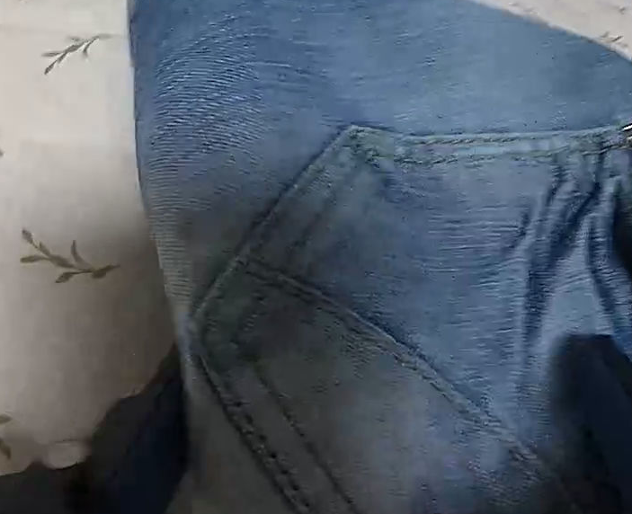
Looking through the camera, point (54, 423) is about 11.4 cm away.
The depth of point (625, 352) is 10.7 cm.
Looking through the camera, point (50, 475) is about 7.6 cm away.
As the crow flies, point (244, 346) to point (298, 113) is 5.5 cm.
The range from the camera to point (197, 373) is 10.3 cm.
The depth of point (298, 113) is 12.5 cm.
